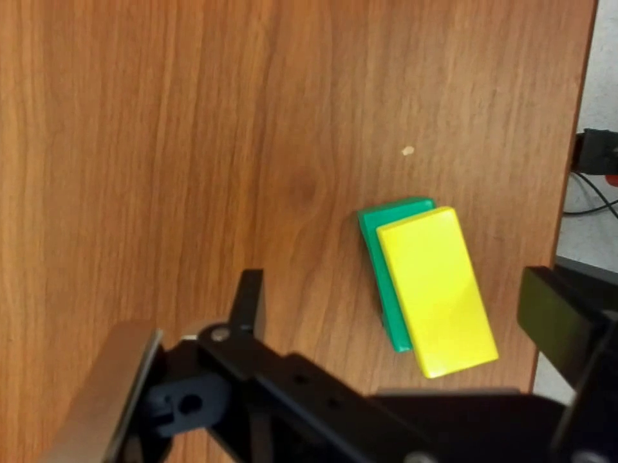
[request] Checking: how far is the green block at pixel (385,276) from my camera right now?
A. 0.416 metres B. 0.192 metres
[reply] B
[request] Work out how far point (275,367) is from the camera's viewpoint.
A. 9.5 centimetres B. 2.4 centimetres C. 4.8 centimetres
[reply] A
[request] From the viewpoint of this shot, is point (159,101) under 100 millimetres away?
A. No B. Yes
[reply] A
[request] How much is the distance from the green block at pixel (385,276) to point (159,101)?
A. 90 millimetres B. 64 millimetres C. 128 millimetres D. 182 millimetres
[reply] C
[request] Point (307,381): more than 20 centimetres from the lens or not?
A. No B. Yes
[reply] A
